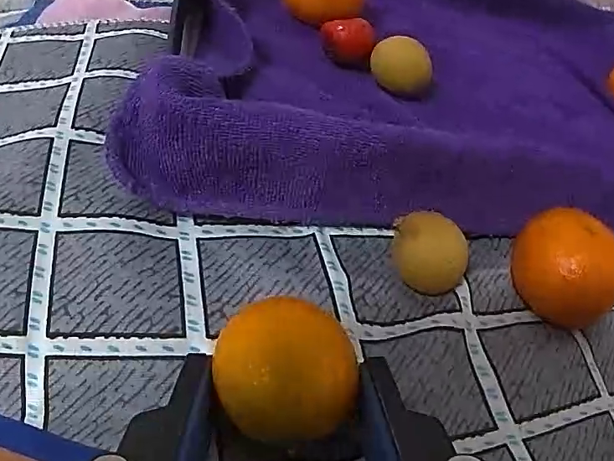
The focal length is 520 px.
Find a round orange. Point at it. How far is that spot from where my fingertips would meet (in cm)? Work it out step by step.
Where the fingertips would meet: pixel (283, 375), depth ≈ 13.1 cm
Round orange: pixel (286, 367), depth ≈ 10.3 cm
Ahead = object depth − fingertip depth = 10.3 − 13.1 = -2.8 cm
Right of the fingertips ≈ 0.0 cm
Down from the fingertips ≈ -0.9 cm
Distance = √(ahead² + right² + down²) = √((-2.8)² + 0.0² + (-0.9)²) = 2.9 cm
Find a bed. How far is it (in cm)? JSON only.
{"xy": [126, 279], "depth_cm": 13.4}
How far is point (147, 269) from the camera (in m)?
0.138
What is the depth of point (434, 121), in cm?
20.7
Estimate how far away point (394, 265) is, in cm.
15.6
